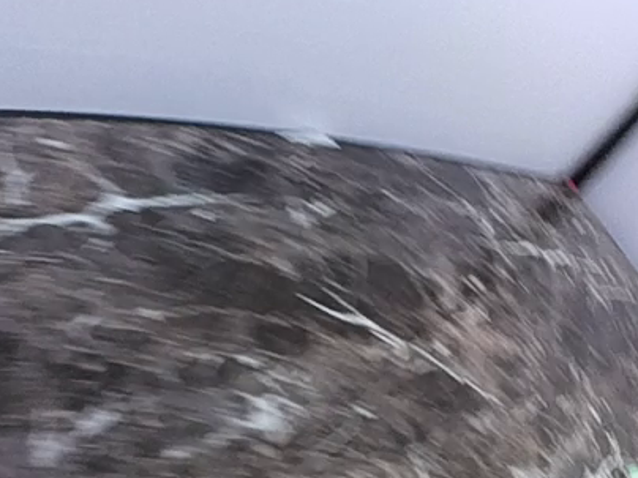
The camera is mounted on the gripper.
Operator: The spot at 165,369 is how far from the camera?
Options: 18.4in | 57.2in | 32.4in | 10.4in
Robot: 10.4in
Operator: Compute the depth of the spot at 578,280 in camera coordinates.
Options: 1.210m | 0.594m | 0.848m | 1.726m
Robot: 0.594m
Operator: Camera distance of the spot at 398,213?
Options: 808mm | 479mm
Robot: 479mm
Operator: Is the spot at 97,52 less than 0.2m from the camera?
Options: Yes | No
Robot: No
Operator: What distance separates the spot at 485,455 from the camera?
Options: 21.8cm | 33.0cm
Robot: 33.0cm
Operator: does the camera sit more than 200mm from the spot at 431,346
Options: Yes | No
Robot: Yes
